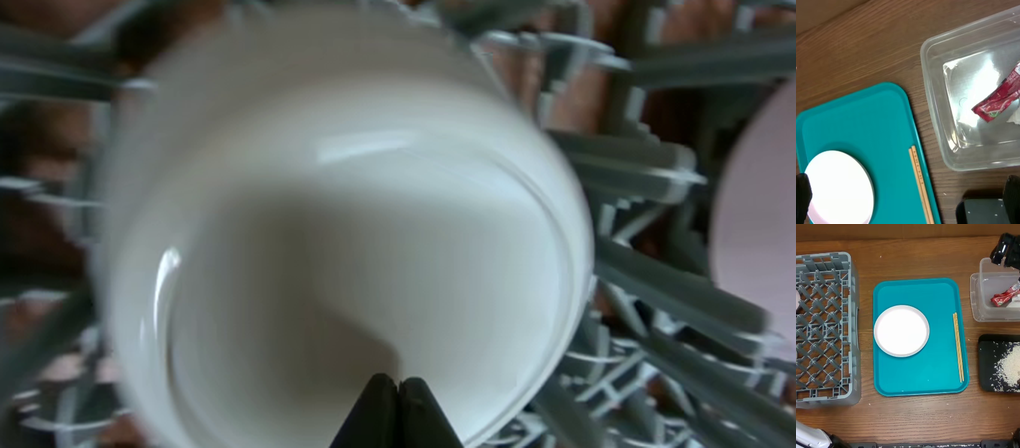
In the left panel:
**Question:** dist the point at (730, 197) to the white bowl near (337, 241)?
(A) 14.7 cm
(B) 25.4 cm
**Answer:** A

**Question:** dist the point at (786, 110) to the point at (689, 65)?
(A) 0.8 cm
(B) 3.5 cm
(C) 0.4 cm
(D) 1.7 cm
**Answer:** B

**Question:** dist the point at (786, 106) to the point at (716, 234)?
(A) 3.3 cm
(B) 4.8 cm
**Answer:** B

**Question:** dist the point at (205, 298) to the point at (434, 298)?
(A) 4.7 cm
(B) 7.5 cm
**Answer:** A

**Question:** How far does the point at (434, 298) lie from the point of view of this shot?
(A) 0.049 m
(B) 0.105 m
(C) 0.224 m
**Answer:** B

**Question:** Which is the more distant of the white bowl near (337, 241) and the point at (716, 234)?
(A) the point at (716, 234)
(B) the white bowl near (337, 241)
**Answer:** A

